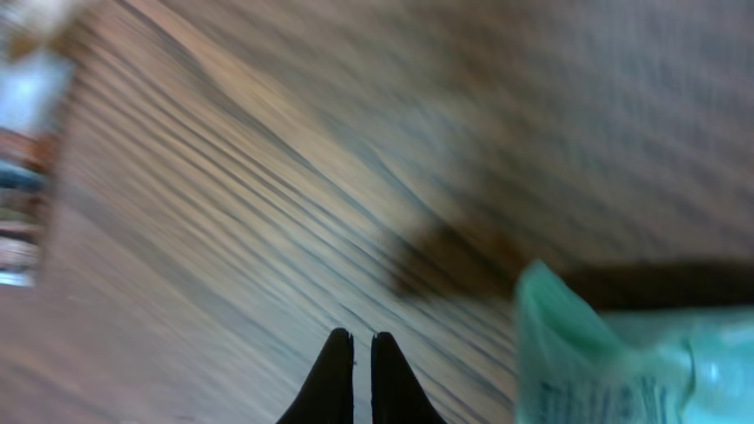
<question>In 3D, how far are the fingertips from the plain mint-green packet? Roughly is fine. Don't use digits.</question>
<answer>Seven centimetres.</answer>
